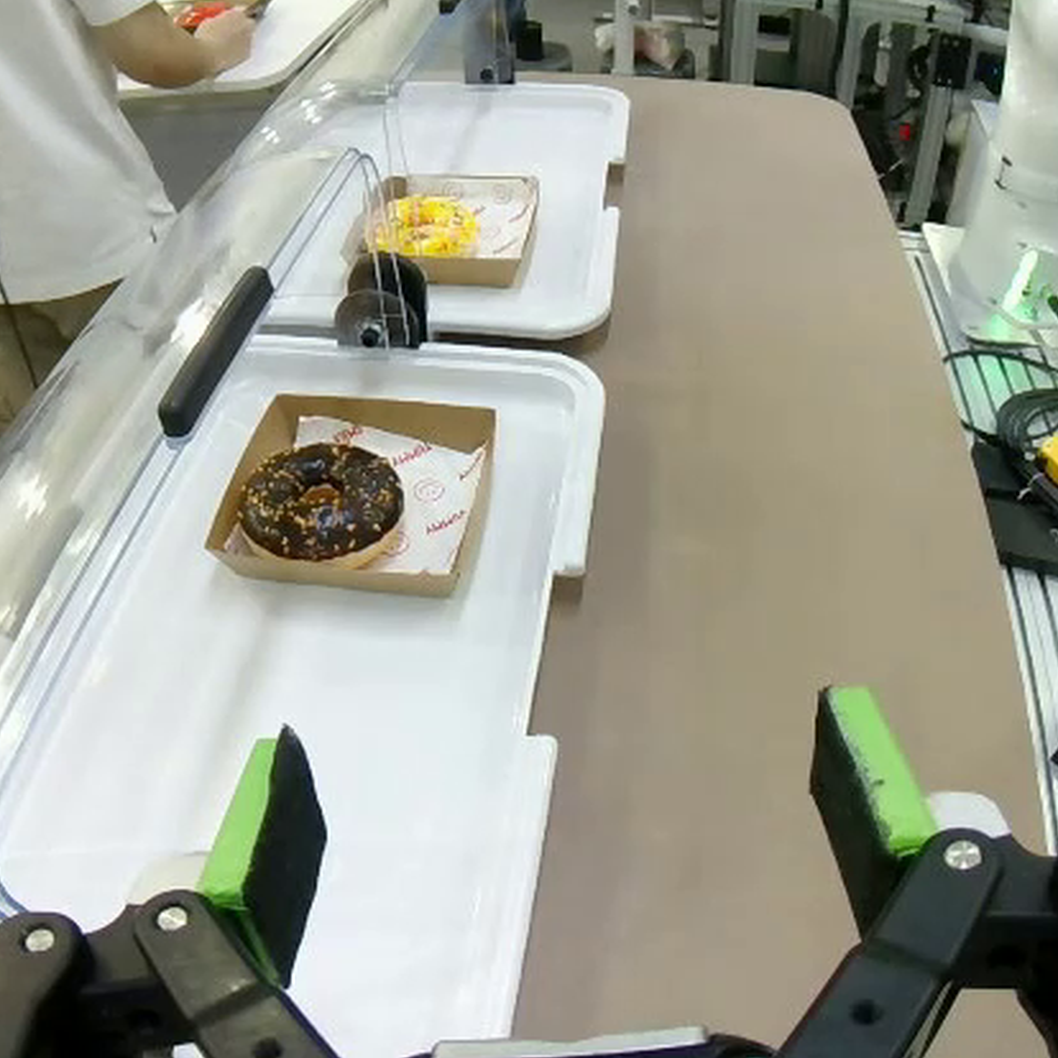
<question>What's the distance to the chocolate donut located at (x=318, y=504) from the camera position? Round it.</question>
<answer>Roughly 51 cm.</answer>
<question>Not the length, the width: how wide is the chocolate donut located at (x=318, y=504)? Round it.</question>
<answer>Close to 9 cm.</answer>
